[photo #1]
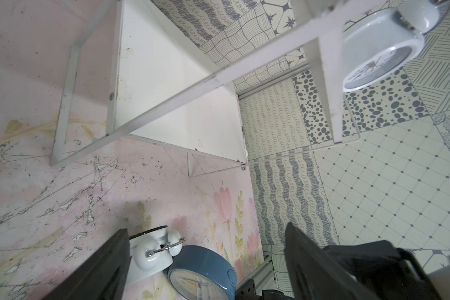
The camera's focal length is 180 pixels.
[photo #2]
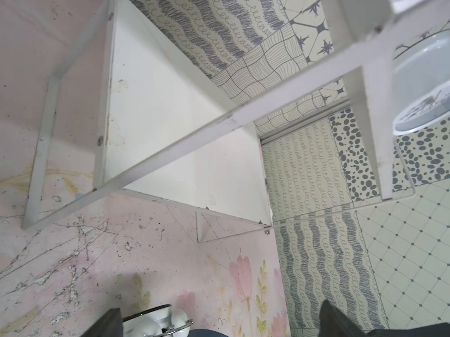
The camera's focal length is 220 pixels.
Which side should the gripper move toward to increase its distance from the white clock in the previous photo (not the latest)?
left
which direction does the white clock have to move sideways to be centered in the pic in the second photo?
left
